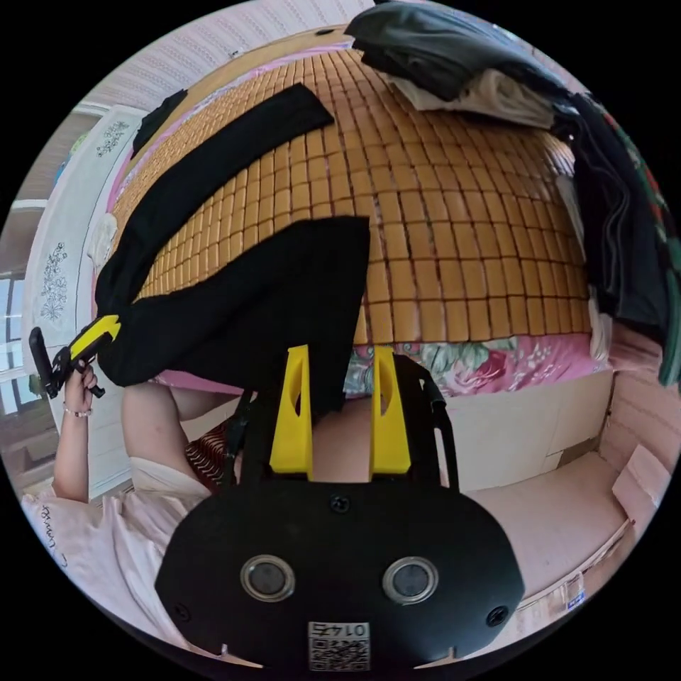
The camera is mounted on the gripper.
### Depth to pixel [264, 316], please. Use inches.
8.9 inches

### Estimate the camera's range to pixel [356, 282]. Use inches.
7.8 inches

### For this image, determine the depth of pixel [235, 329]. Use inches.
9.3 inches

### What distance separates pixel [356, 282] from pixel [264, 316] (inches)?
4.5 inches

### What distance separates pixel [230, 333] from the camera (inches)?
9.4 inches

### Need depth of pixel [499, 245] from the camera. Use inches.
6.3 inches

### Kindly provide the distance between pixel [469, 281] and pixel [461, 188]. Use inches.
4.6 inches

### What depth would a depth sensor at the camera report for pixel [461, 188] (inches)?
6.3 inches

